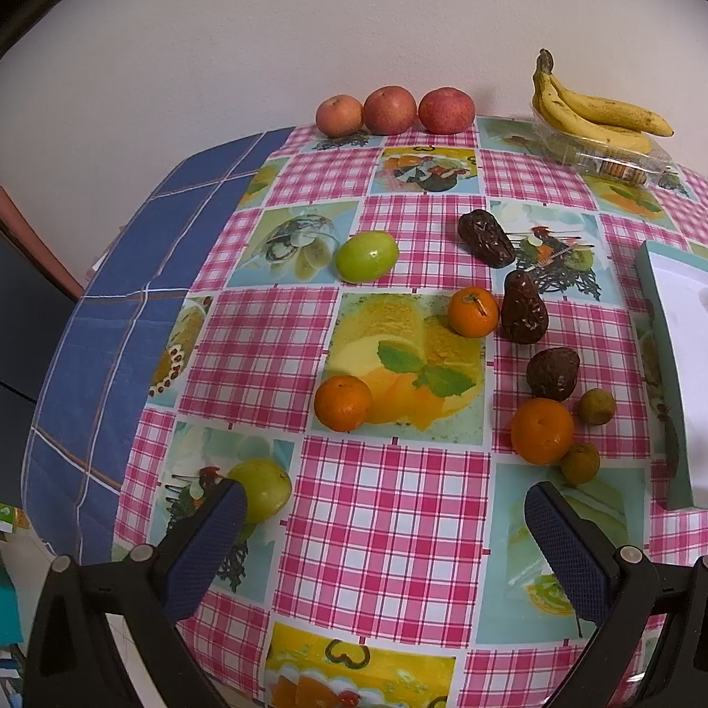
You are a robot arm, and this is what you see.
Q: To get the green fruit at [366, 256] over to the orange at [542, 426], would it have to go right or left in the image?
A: Right
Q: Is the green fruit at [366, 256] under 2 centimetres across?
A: Nope
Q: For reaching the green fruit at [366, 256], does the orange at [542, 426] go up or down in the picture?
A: Up
